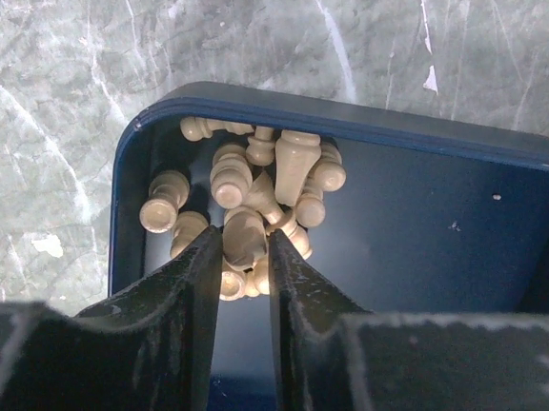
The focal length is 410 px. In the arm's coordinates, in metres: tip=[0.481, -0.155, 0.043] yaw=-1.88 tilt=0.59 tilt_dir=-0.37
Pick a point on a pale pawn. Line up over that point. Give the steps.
Pale pawn: at (196, 127)
Going straight down, the gripper lands at: (245, 231)
Gap right in the picture ≈ -0.018 m
Gap up in the picture ≈ 0.035 m
Picture right, in the arm's axes = (cos(yaw), sin(yaw)) = (cos(-1.88), sin(-1.88)) = (-0.304, -0.953)
Picture up, in the arm's axes = (-sin(yaw), cos(yaw)) = (0.953, -0.304)
Move = gap right × picture right + gap up × picture up = -0.018 × (-0.304, -0.953) + 0.035 × (0.953, -0.304) = (0.039, 0.007) m
Goal = tip + move = (0.481, -0.155) + (0.039, 0.007) = (0.520, -0.148) m
Distance to move = √(0.039² + 0.007²) = 0.040 m
Lined up to begin with (within 0.02 m)? 0.040 ≥ 0.02, so no
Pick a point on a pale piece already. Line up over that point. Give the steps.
Pale piece already: at (169, 189)
Going straight down, the gripper lands at: (245, 231)
Gap right in the picture ≈ -0.029 m
Gap up in the picture ≈ 0.012 m
Picture right, in the arm's axes = (cos(yaw), sin(yaw)) = (cos(-1.88), sin(-1.88)) = (-0.304, -0.953)
Picture up, in the arm's axes = (-sin(yaw), cos(yaw)) = (0.953, -0.304)
Move = gap right × picture right + gap up × picture up = -0.029 × (-0.304, -0.953) + 0.012 × (0.953, -0.304) = (0.020, 0.024) m
Goal = tip + move = (0.481, -0.155) + (0.020, 0.024) = (0.501, -0.131) m
Distance to move = √(0.020² + 0.024²) = 0.031 m
Lined up to begin with (within 0.02 m)? 0.031 ≥ 0.02, so no
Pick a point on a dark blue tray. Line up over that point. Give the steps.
Dark blue tray: at (427, 246)
Going straight down, the gripper lands at: (245, 231)
Gap right in the picture ≈ 0.084 m
Gap up in the picture ≈ -0.023 m
Picture right, in the arm's axes = (cos(yaw), sin(yaw)) = (cos(-1.88), sin(-1.88)) = (-0.304, -0.953)
Picture up, in the arm's axes = (-sin(yaw), cos(yaw)) = (0.953, -0.304)
Move = gap right × picture right + gap up × picture up = 0.084 × (-0.304, -0.953) + (-0.023) × (0.953, -0.304) = (-0.047, -0.073) m
Goal = tip + move = (0.481, -0.155) + (-0.047, -0.073) = (0.434, -0.228) m
Distance to move = √((-0.047)² + (-0.073)²) = 0.087 m
Lined up to begin with (within 0.02 m)? 0.087 ≥ 0.02, so no
